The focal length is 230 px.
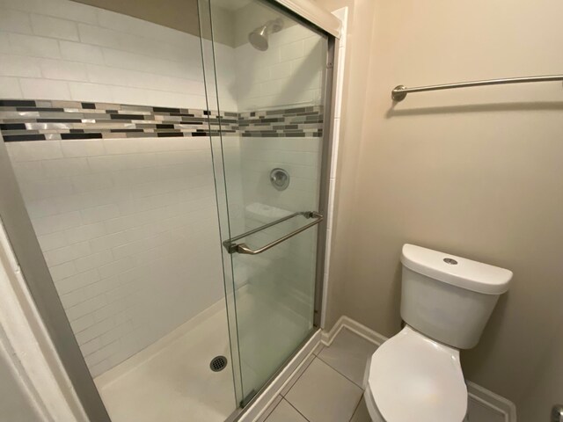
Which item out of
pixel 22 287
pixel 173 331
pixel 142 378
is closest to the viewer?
pixel 22 287

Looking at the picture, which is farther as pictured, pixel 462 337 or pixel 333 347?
pixel 333 347

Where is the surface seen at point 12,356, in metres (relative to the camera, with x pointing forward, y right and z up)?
(0.35, -0.41, -0.22)

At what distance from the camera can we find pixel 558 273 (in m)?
0.95

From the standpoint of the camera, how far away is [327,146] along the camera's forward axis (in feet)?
3.94

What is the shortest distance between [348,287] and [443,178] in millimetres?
918

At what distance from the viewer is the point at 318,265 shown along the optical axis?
1432 millimetres

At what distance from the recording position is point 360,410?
47.5 inches

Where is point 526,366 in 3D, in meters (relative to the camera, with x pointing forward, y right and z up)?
(1.08, 1.15, -0.73)

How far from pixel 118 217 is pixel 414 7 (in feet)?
5.87

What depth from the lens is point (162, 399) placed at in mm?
1287

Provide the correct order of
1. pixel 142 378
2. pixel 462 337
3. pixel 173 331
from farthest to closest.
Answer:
1. pixel 173 331
2. pixel 142 378
3. pixel 462 337

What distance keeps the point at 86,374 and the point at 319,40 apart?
4.74ft

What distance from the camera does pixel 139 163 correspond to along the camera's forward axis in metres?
1.30

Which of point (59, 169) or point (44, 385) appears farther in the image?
point (59, 169)

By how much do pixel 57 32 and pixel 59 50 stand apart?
7 cm

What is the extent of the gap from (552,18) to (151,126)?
5.82 ft

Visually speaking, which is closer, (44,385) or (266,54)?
(44,385)

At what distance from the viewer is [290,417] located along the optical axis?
1188mm

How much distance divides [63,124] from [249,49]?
930mm

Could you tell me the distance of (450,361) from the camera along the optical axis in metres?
1.02

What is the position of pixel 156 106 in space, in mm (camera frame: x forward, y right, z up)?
(1315, -715, 594)

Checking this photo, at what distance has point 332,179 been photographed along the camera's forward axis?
123 centimetres
